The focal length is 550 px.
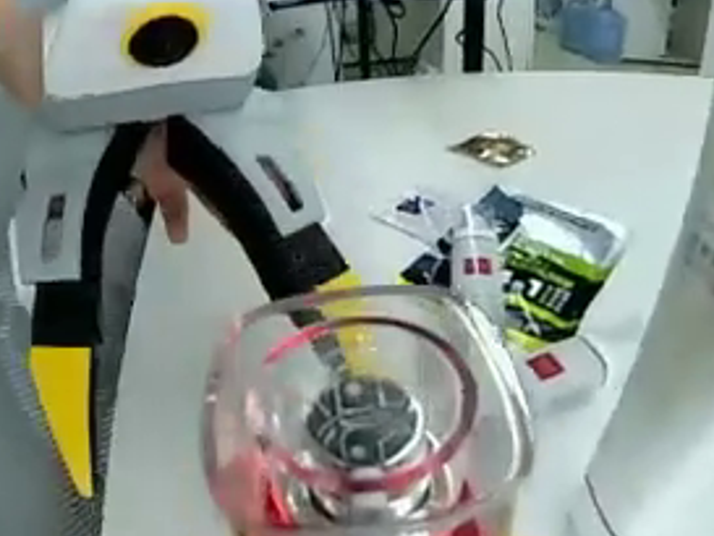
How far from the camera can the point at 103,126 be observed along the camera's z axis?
179 millimetres

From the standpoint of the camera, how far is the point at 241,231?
204 millimetres

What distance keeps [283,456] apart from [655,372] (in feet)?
0.41

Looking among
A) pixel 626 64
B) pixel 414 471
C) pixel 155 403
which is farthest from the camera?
pixel 626 64

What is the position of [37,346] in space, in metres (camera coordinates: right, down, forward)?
(-0.102, 0.023, 0.154)

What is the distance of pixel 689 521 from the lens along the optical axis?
0.20 metres

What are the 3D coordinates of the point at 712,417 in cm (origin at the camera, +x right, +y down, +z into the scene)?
(9.5, 3.9, 12.1)

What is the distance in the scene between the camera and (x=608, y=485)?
0.17 metres

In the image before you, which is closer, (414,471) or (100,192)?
(414,471)

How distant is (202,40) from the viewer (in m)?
0.16

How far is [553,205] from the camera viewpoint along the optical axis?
0.41m

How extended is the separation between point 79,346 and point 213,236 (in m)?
0.25

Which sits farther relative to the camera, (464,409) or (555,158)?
(555,158)

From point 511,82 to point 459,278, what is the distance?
463mm

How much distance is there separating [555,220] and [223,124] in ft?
0.89

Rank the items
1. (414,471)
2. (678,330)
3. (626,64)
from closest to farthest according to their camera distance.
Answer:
(414,471), (678,330), (626,64)

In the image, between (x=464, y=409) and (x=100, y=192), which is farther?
(x=100, y=192)

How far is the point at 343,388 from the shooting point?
0.232 ft

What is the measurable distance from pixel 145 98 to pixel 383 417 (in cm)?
15.2

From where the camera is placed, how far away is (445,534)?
64mm

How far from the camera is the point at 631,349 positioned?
0.831ft

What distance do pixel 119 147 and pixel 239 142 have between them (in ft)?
0.15

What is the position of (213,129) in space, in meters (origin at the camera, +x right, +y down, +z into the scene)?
(-0.054, -0.052, 0.197)
